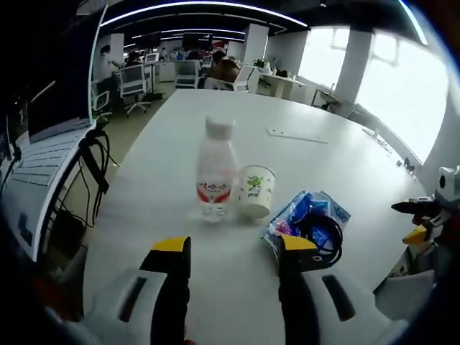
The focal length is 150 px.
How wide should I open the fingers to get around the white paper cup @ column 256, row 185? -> approx. 2.2 inches
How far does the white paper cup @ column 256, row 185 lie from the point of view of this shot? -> approx. 9.8 inches
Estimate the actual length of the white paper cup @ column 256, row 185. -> approx. 3.7 inches
